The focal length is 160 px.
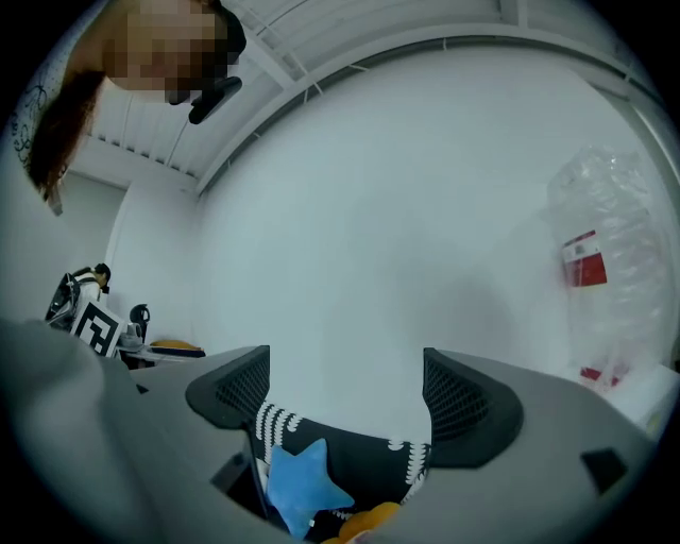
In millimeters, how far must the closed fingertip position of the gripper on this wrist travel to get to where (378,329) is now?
382

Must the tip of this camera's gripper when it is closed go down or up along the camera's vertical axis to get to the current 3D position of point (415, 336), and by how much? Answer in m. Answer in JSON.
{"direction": "down", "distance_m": 0.122}

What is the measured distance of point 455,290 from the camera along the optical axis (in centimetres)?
36.7

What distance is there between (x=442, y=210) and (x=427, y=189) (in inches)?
3.44

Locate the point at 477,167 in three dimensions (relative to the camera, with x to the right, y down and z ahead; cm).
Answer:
(41.9, -32.5, 35.6)

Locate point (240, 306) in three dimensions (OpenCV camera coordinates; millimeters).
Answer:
(-580, 197, 819)

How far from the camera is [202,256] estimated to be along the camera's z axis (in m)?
1.293

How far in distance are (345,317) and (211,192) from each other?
223.9cm

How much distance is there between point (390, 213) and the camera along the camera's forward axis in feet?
1.589

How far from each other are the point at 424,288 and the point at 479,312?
0.159m

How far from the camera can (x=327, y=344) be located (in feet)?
1.725

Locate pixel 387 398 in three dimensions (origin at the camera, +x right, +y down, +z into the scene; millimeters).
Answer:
(135, 382, 401)

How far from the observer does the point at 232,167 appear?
4.437 ft

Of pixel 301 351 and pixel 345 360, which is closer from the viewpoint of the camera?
pixel 345 360

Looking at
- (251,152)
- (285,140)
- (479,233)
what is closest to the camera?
(479,233)

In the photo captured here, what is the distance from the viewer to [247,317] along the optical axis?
0.776 m

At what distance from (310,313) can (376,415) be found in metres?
0.415

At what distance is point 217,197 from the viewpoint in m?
1.378

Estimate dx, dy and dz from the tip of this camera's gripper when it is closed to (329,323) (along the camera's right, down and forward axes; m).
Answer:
(-0.035, 0.123, 0.427)

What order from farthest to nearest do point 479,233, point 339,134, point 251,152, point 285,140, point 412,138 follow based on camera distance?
point 251,152 → point 285,140 → point 339,134 → point 412,138 → point 479,233

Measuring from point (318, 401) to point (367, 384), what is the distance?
0.225m

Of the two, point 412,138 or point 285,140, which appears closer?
point 412,138

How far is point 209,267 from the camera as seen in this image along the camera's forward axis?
113.6 centimetres

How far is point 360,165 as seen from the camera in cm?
56.8

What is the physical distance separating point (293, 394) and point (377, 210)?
78.3 cm

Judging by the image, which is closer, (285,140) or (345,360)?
(345,360)

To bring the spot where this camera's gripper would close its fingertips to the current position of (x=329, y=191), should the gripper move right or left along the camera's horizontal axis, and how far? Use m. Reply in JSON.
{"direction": "left", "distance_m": 0.044}
